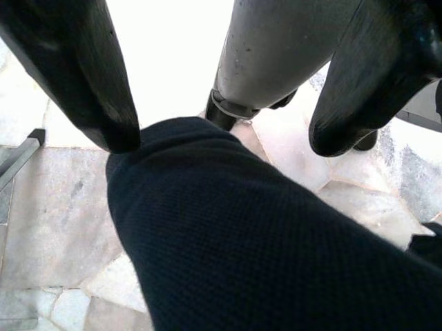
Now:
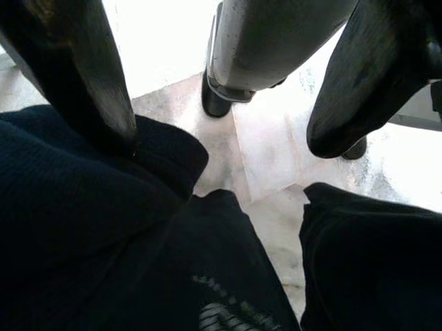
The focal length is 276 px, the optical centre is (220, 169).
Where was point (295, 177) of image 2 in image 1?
[329, 175]
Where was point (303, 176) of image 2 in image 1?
[335, 172]
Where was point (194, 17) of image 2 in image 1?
[192, 49]
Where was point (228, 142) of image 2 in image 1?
hidden
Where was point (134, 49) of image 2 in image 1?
[144, 97]
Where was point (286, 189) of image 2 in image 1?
[324, 188]
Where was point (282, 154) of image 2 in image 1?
[311, 157]
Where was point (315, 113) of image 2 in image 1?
on the gripper
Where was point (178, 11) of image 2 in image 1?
[175, 48]
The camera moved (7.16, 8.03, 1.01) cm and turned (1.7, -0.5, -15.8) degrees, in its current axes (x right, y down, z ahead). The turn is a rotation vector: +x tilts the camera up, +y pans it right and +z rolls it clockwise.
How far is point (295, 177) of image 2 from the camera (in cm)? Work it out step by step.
Same point in image 1: (329, 175)
Lens distortion: small
Corrected for the turn = (329, 175) rotated by (-1.7, 0.5, 15.8) degrees = (325, 213)
Shift in y = 213 - 177 = 36 px
Pixels from centre = 213 - 169 = 44 px
Depth = (focal length * move down - pixels from centre * move ahead) / shift = (276 * 8.03 - 44 * 1.01) / 36 = (2216.28 - 44.44) / 36 = 2171.84 / 36 = 60.3 cm
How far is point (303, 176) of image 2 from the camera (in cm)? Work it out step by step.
Same point in image 1: (335, 172)
Lens distortion: small
Corrected for the turn = (335, 172) rotated by (-1.7, 0.5, 15.8) degrees = (332, 212)
Shift in y = 212 - 176 = 36 px
Pixels from centre = 212 - 169 = 43 px
Depth = (focal length * move down - pixels from centre * move ahead) / shift = (276 * 8.03 - 43 * 1.01) / 36 = (2216.28 - 43.43) / 36 = 2172.85 / 36 = 60.4 cm
